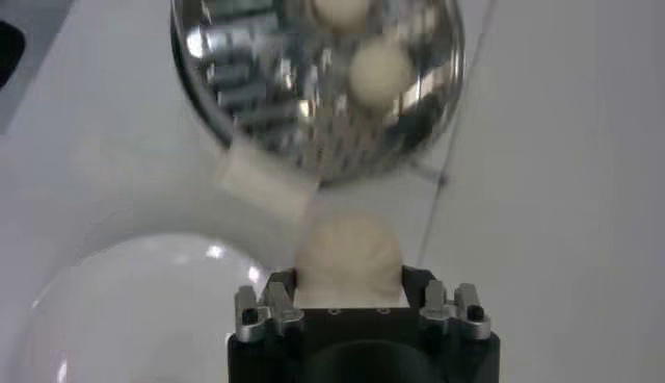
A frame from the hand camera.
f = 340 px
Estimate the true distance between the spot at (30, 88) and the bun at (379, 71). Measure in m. 0.408 meters
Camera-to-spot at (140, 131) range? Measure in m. 0.442 meters
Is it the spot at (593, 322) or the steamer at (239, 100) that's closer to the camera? the steamer at (239, 100)
